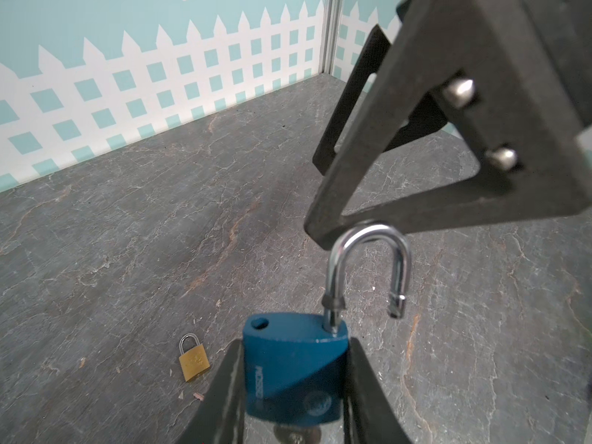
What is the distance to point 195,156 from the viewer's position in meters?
0.464

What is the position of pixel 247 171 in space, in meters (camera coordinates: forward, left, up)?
(0.447, 0.088, 0.087)

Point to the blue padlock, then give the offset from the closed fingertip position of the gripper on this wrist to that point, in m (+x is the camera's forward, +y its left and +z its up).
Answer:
(292, 373), offset (-0.009, -0.001, 0.000)

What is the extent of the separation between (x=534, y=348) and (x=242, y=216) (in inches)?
15.41

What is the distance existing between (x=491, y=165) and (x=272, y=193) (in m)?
0.359

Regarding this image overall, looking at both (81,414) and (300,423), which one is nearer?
(300,423)

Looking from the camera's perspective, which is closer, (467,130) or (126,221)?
(467,130)

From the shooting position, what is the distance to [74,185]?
0.403m

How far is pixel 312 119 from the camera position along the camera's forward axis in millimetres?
565

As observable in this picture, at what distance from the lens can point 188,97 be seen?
546 millimetres

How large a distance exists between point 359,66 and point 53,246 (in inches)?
17.03

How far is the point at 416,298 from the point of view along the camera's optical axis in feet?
1.046

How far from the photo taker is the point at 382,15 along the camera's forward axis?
1.924 ft

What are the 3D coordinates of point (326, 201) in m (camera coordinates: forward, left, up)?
(0.091, -0.011, 0.007)

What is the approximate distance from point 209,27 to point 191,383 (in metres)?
0.585

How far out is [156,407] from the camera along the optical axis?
23.9 centimetres

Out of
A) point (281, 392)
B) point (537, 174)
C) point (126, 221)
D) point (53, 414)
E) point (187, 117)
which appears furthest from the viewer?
point (187, 117)

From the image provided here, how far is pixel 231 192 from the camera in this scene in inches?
16.26
